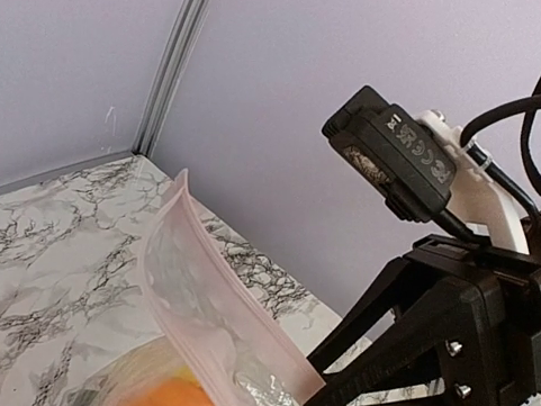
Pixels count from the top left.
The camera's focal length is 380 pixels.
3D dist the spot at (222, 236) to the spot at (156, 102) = 30.0 centimetres.
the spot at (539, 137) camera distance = 44.1 centimetres.
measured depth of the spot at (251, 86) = 63.5 centimetres.
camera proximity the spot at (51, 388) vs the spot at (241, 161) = The spot at (51, 388).
